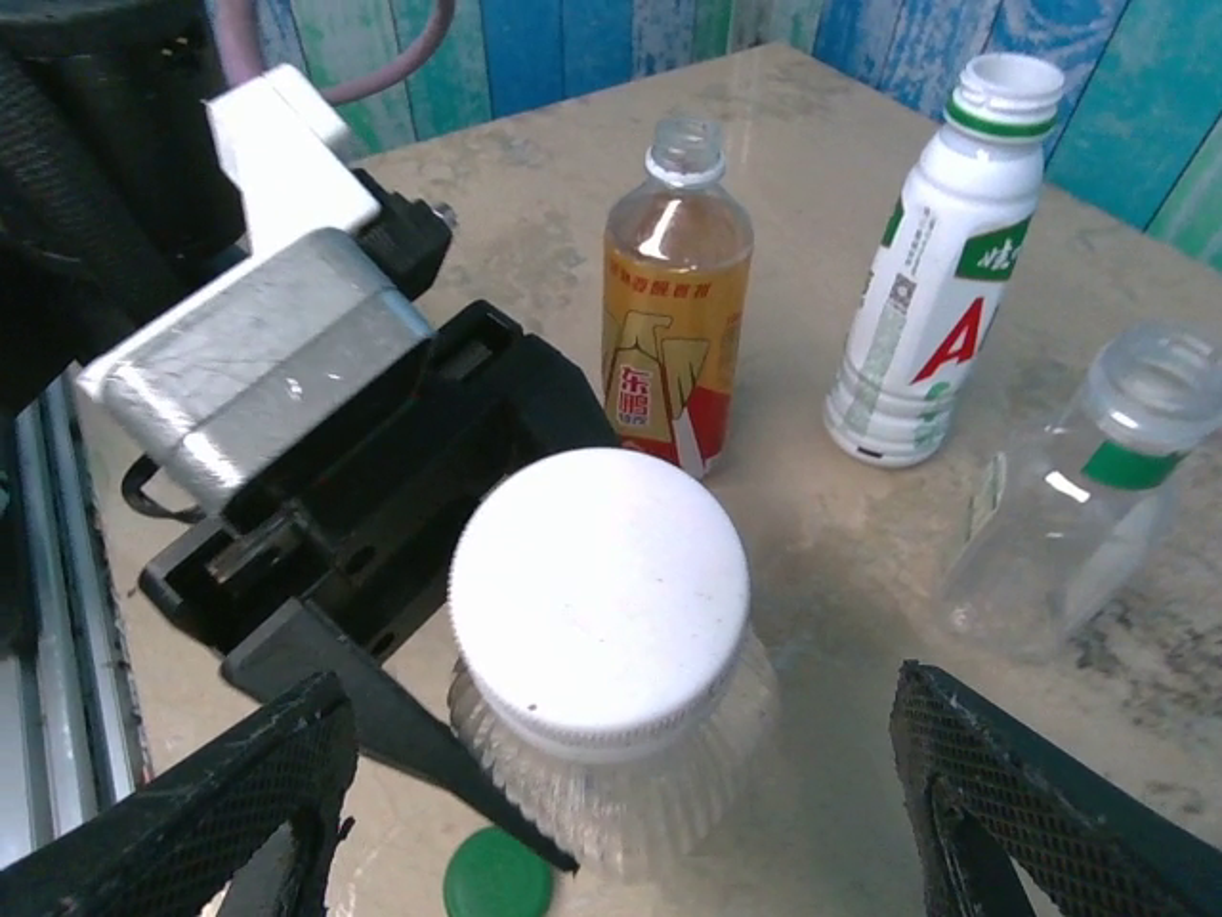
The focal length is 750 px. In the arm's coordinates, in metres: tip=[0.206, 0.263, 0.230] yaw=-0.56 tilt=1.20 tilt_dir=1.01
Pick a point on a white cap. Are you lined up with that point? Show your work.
White cap: pixel (600, 587)
Where the gripper would land if lowered straight down: (622, 709)
Error right in the picture ≈ -0.002 m
Error up in the picture ≈ 0.011 m
Picture right, in the arm's axes = (cos(yaw), sin(yaw)) = (cos(-0.56), sin(-0.56)) = (0.847, -0.531)
Picture up, in the arm's axes = (-sin(yaw), cos(yaw)) = (0.531, 0.847)
Move = error right × picture right + error up × picture up = -0.002 × (0.847, -0.531) + 0.011 × (0.531, 0.847) = (0.004, 0.010) m
Target = tip + move = (0.206, 0.263) + (0.004, 0.010) = (0.210, 0.273) m
Length of the move = √(0.004² + 0.010²) = 0.011 m
Lined up (within 0.02 m)? 0.011 < 0.02, so yes
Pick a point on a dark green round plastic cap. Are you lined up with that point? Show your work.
Dark green round plastic cap: pixel (493, 877)
Where the gripper would land if lowered straight down: (622, 709)
Error right in the picture ≈ -0.050 m
Error up in the picture ≈ 0.027 m (as if seen from straight overhead; perspective puts the point's pixel below the landing spot)
Picture right, in the arm's axes = (cos(yaw), sin(yaw)) = (cos(-0.56), sin(-0.56)) = (0.847, -0.531)
Picture up, in the arm's axes = (-sin(yaw), cos(yaw)) = (0.531, 0.847)
Move = error right × picture right + error up × picture up = -0.050 × (0.847, -0.531) + 0.027 × (0.531, 0.847) = (-0.028, 0.049) m
Target = tip + move = (0.206, 0.263) + (-0.028, 0.049) = (0.178, 0.312) m
Length of the move = √((-0.028)² + 0.049²) = 0.056 m
Lined up (within 0.02 m)? 0.056 ≥ 0.02, so no
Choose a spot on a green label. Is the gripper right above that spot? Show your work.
Green label: pixel (990, 253)
Where the gripper would land if lowered straight down: (622, 709)
Error right in the picture ≈ 0.152 m
Error up in the picture ≈ 0.226 m
Picture right, in the arm's axes = (cos(yaw), sin(yaw)) = (cos(-0.56), sin(-0.56)) = (0.847, -0.531)
Picture up, in the arm's axes = (-sin(yaw), cos(yaw)) = (0.531, 0.847)
Move = error right × picture right + error up × picture up = 0.152 × (0.847, -0.531) + 0.226 × (0.531, 0.847) = (0.249, 0.111) m
Target = tip + move = (0.206, 0.263) + (0.249, 0.111) = (0.455, 0.374) m
Length of the move = √(0.249² + 0.111²) = 0.273 m
Lined up (within 0.02 m)? 0.273 ≥ 0.02, so no
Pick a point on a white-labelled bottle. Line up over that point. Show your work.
White-labelled bottle: pixel (957, 228)
Where the gripper would land if lowered straight down: (622, 709)
Error right in the picture ≈ 0.135 m
Error up in the picture ≈ 0.229 m
Picture right, in the arm's axes = (cos(yaw), sin(yaw)) = (cos(-0.56), sin(-0.56)) = (0.847, -0.531)
Picture up, in the arm's axes = (-sin(yaw), cos(yaw)) = (0.531, 0.847)
Move = error right × picture right + error up × picture up = 0.135 × (0.847, -0.531) + 0.229 × (0.531, 0.847) = (0.236, 0.122) m
Target = tip + move = (0.206, 0.263) + (0.236, 0.122) = (0.442, 0.385) m
Length of the move = √(0.236² + 0.122²) = 0.266 m
Lined up to begin with (within 0.02 m)? 0.266 ≥ 0.02, so no
